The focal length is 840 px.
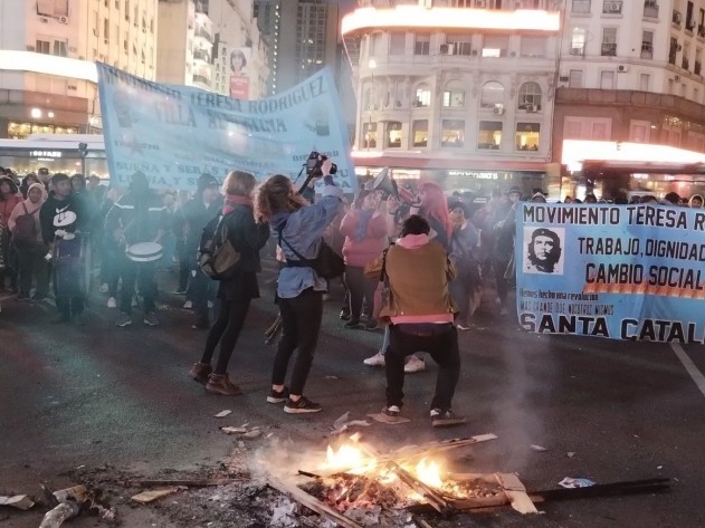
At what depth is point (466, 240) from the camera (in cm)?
1108

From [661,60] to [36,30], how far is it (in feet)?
144

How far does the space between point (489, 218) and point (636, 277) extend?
3.67m

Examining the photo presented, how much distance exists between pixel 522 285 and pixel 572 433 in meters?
4.90

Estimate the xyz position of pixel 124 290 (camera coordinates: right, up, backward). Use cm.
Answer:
(-287, -34, -1053)

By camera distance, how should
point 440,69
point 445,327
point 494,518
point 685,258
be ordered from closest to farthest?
point 494,518 → point 445,327 → point 685,258 → point 440,69

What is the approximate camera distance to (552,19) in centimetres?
5851

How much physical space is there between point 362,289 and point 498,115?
50.2m

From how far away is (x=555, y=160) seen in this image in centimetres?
5793

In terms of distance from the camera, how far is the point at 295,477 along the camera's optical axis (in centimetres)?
515

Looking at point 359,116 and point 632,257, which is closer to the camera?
point 632,257

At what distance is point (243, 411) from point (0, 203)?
770 centimetres

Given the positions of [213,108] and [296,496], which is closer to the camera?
[296,496]

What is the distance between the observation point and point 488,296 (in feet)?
50.3

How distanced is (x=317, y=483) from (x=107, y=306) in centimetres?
754

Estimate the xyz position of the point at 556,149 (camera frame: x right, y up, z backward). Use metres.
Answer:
(14.21, 7.99, -58.06)

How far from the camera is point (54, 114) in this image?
58.2 meters

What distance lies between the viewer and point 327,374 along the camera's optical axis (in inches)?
326

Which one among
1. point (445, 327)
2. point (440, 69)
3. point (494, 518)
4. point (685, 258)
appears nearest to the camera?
point (494, 518)

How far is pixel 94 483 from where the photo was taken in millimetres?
4968

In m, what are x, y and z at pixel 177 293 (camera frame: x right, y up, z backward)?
(-2.88, -0.48, -13.69)

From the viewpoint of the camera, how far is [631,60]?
193ft

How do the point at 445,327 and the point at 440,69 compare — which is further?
the point at 440,69
